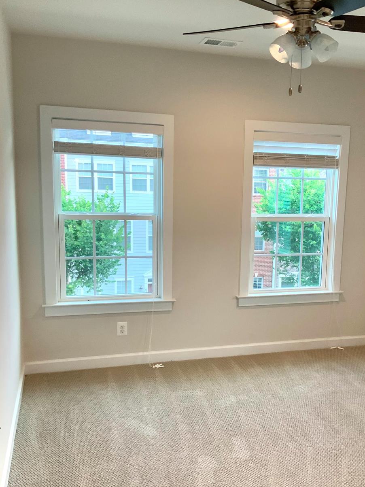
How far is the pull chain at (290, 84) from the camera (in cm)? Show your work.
Endpoints: (290, 60), (290, 96)
Physical size: about 18.3 cm
Size in pixels = 96 - 60 = 36 px
Focal length: about 520 px
Distance from the camera = focal length * physical size / size in pixels = 520 * 18.3 / 36 = 264.3 cm
